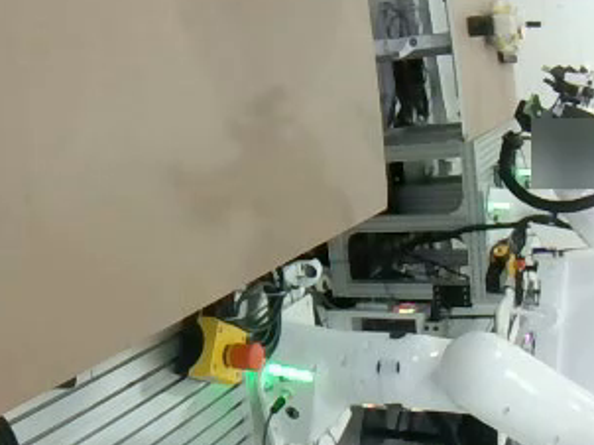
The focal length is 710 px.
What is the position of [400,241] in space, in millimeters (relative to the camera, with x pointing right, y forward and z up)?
(488, 3321, -82)

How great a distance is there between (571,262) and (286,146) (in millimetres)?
2259

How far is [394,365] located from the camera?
1.00m

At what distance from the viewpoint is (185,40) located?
0.70m

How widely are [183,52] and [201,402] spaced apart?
492 millimetres

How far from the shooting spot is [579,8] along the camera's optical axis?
3.77 meters

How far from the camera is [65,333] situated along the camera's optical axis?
544 millimetres

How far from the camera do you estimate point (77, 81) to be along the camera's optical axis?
563 mm

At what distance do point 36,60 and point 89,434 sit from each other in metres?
0.44

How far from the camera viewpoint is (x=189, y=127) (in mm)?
706

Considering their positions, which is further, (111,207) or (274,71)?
(274,71)

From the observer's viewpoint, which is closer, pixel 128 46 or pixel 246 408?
pixel 128 46

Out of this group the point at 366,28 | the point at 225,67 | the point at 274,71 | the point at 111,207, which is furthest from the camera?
the point at 366,28

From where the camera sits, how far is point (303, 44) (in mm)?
952

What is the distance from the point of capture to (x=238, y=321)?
101.9 centimetres

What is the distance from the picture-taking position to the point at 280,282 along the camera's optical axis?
1.12m

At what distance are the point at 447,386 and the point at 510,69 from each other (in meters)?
2.71

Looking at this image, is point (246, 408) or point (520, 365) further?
point (246, 408)

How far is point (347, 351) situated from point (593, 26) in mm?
3419

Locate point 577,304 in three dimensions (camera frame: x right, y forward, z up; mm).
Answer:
(1137, 2713, -305)

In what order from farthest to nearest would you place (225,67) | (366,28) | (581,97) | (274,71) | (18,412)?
1. (366,28)
2. (581,97)
3. (274,71)
4. (225,67)
5. (18,412)

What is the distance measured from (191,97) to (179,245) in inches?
5.98

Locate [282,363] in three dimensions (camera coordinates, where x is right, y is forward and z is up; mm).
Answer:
(-20, 1072, -214)
